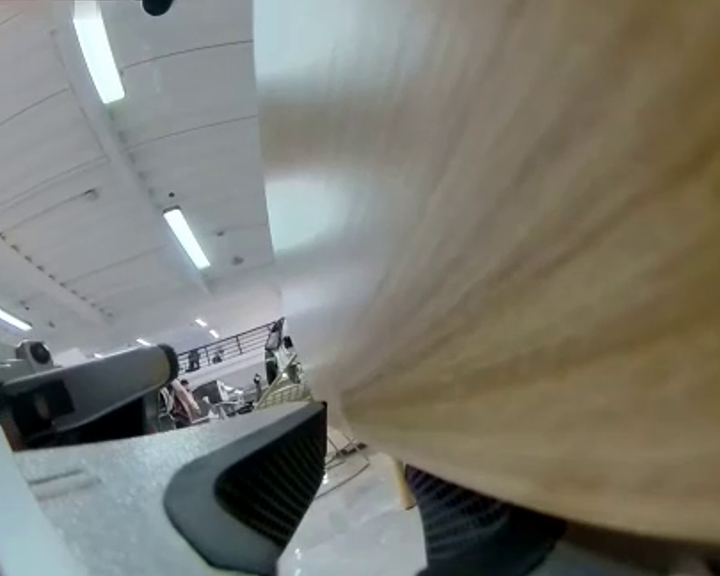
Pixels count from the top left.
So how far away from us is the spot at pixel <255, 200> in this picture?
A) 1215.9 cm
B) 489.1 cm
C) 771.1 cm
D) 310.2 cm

D)

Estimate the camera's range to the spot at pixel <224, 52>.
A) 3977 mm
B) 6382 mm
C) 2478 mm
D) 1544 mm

D)

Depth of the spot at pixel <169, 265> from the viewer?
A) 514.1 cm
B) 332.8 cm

B)

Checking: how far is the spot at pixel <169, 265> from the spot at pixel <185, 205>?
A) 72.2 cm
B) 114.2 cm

B)

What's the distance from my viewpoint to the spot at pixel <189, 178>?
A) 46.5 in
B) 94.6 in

B)

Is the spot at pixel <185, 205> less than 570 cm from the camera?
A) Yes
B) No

A)

